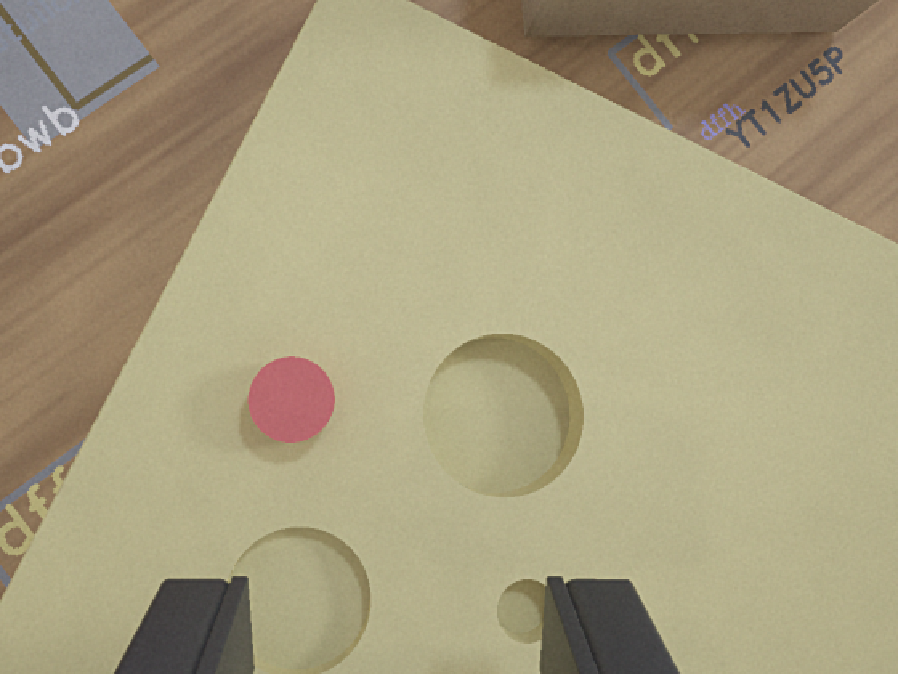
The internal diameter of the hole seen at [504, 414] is 3.3 cm.
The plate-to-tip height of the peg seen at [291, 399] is 0.7 cm.
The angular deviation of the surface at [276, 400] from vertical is 90 deg.
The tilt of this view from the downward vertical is 11 deg.
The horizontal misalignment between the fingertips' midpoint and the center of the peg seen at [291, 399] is 3.8 cm.
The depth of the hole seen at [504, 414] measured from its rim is 0.8 cm.
